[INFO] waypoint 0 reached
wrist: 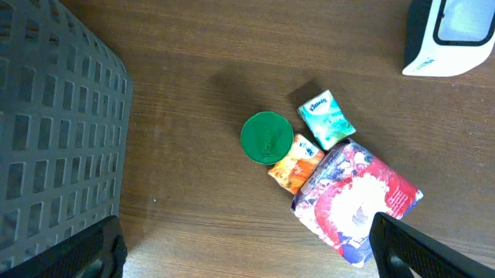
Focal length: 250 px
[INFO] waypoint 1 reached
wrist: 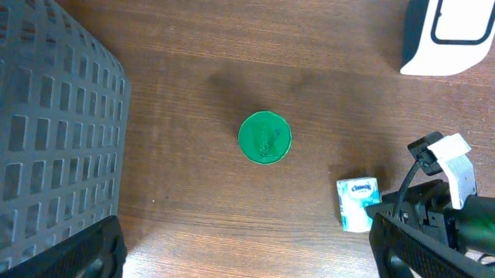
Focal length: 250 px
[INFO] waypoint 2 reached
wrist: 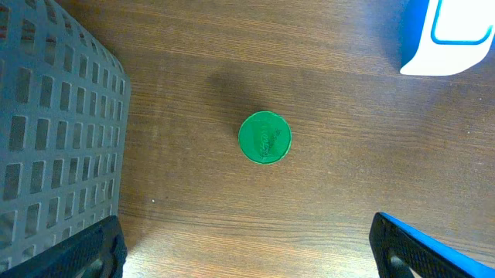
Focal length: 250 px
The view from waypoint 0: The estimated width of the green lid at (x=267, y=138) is 2.5 inches.
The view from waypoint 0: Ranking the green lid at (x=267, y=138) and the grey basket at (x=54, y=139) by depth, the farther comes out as the green lid.
